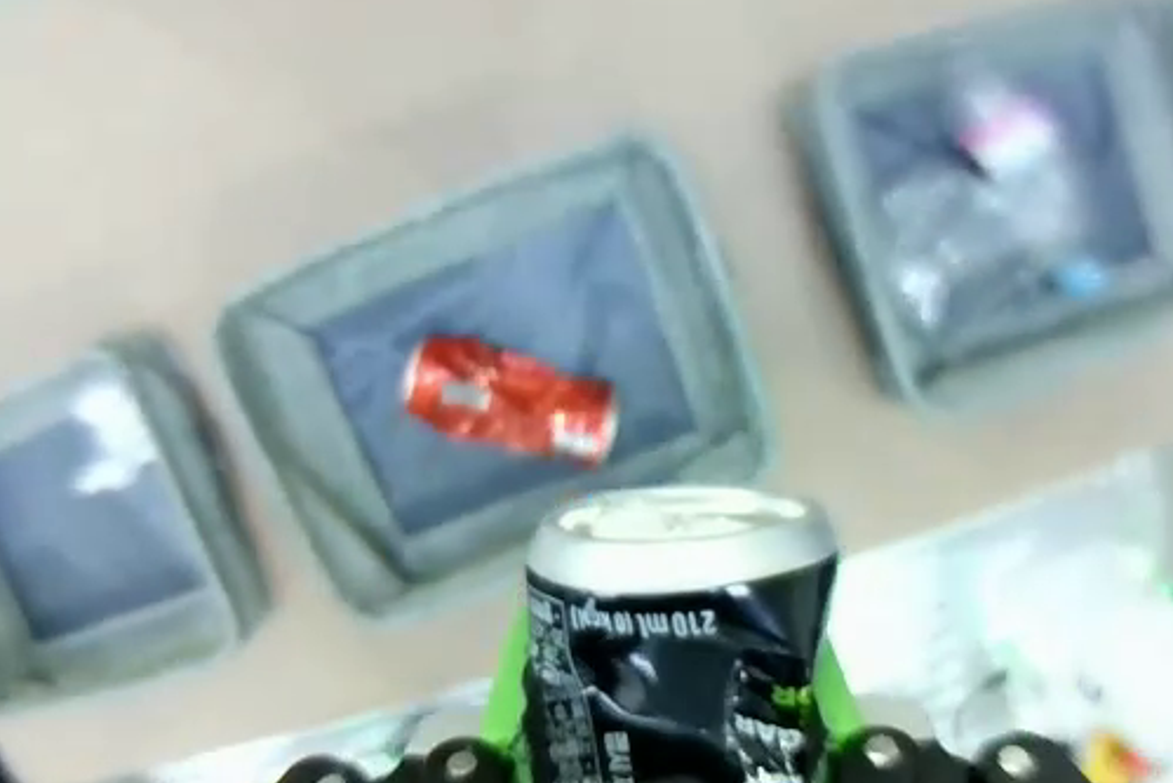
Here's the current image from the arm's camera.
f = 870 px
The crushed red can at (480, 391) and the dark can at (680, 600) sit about 0.41 meters from each other.
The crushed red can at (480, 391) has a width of 0.06 meters.
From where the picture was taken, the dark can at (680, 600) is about 0.11 meters away.
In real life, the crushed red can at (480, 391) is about 0.13 meters long.
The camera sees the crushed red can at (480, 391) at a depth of 0.50 meters.
